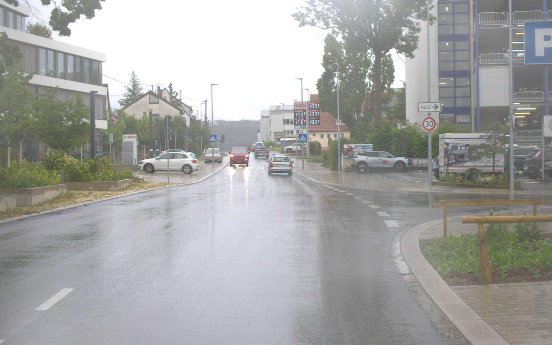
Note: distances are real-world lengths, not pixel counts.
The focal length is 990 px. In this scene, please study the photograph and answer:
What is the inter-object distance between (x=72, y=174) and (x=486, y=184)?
16399mm

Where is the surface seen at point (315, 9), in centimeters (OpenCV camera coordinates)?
(321, -1236, 7666)

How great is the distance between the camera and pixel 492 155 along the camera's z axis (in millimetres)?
40092

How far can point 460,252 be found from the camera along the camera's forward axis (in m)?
14.5

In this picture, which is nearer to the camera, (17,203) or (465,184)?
(17,203)

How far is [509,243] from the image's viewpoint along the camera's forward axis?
45.8 ft

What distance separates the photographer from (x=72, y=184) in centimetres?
3496

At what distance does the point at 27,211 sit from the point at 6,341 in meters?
17.9

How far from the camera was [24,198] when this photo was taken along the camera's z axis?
28.5 meters

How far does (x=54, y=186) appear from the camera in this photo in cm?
3226

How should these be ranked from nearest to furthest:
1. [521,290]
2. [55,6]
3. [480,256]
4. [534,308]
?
[534,308] < [521,290] < [480,256] < [55,6]

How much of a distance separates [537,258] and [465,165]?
30.3 metres

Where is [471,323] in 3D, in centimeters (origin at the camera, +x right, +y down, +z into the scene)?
(180, 139, 895)

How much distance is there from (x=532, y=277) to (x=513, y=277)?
215mm

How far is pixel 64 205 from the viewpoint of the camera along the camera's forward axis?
27793mm

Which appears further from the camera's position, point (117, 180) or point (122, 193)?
point (117, 180)

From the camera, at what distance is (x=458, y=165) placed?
42464 mm

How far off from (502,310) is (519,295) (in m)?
0.90

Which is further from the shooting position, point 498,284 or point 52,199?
point 52,199

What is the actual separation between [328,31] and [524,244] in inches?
2512

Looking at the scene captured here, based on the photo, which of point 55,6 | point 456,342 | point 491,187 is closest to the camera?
point 456,342

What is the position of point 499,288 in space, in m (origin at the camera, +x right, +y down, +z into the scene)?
(2.51, 1.32, 10.98)

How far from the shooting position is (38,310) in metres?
9.62
